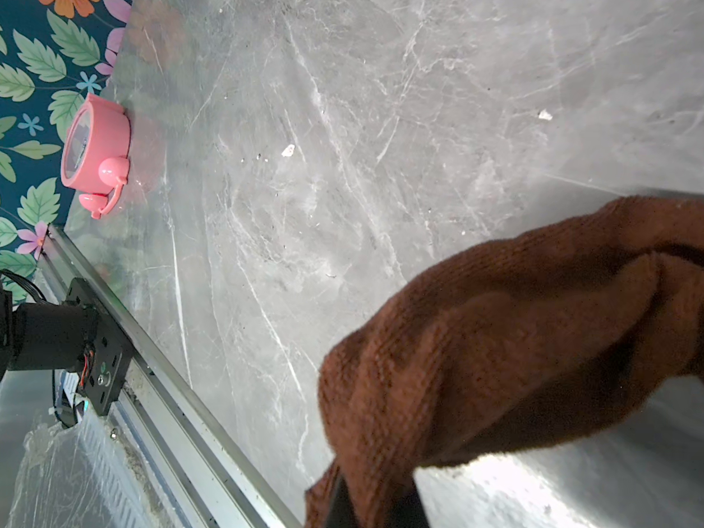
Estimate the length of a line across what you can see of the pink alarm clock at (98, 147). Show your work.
Physical size ~ 13.7 cm
Edges: (88, 210), (106, 99)
Apparent size = sqrt((106 - 88)**2 + (210 - 99)**2) = 112 px
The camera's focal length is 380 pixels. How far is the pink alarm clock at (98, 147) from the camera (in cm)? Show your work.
Depth = focal length * physical size / apparent size = 380 * 13.7 / 112 = 46.5 cm
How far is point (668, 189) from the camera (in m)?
0.137
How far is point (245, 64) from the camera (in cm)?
33.5
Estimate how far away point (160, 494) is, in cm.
29.7
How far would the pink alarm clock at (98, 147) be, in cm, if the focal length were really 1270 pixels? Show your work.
Depth = focal length * physical size / apparent size = 1270 * 13.7 / 112 = 155.3 cm
